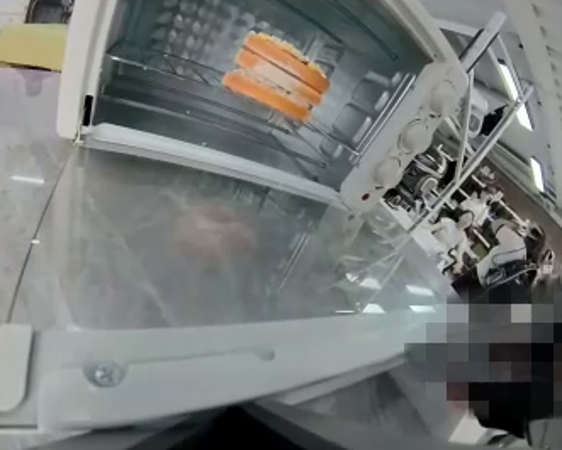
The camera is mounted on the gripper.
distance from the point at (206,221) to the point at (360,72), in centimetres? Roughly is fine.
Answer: About 33 centimeters.
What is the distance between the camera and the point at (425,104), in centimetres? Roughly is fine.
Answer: That's 31 centimeters.
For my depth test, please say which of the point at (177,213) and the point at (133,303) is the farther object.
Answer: Farther: the point at (177,213)
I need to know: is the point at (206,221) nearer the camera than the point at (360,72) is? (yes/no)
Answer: Yes.
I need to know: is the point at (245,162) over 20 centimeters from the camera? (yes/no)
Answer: Yes.
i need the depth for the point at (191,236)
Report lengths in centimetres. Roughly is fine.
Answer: The depth is 19 centimeters.
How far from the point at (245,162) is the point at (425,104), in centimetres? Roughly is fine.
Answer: That's roughly 24 centimeters.
